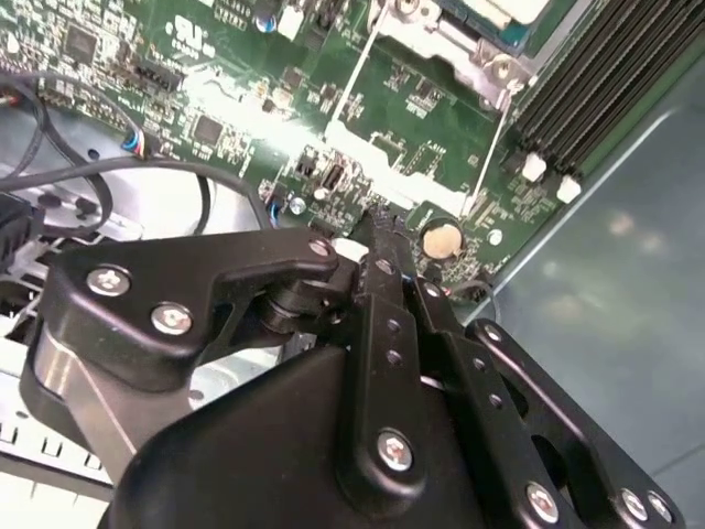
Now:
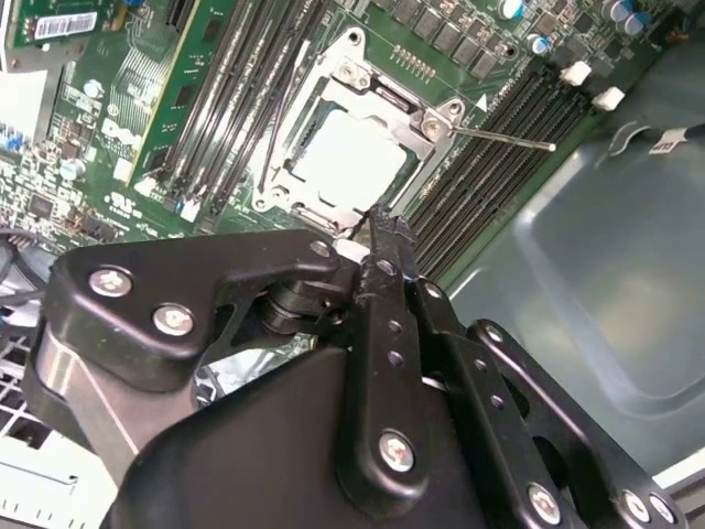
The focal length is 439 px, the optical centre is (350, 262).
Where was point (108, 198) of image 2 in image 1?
[171, 28]
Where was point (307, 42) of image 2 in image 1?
out of view
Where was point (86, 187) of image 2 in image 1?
[142, 11]
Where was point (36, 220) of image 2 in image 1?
[74, 68]
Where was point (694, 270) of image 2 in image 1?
out of view
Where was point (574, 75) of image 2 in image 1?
out of view
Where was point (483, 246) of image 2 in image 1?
[668, 84]
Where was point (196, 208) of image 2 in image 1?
[299, 18]
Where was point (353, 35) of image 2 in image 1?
out of view
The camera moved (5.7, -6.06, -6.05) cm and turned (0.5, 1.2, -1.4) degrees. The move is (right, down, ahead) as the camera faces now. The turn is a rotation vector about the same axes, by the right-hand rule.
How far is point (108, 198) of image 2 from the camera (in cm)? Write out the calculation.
Match in image 1: (171, 28)
Lens distortion: small
With the camera's turn undone = (171, 28) rotated by (-0.5, -1.2, 1.4) degrees = (167, 26)
Shift in y = 26 - 198 = -172 px
Pixels from centre = 26 - 262 = -236 px
Depth = (focal length · move down - pixels from centre · move ahead) / shift = (439 · (-6.06) - (-236) · (-6.05)) / (-172) = (-2660.34 - 1427.8) / (-172) = -4088.14 / (-172) = 23.8 cm
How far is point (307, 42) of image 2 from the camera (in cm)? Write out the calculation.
Match in image 1: out of view, so can't triangulate
Depth ≈ 19.0 cm
